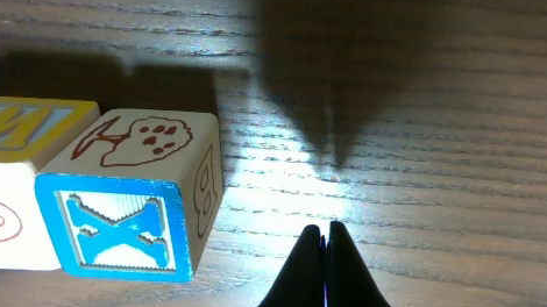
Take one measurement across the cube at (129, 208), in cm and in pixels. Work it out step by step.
Physical span ≈ 4.1 cm
Edge pixels: (129, 109), (129, 279)
Apparent span = 279 − 109 = 170 px
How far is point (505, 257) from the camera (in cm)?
12.1
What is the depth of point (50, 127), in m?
0.087
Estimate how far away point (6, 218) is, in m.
0.081
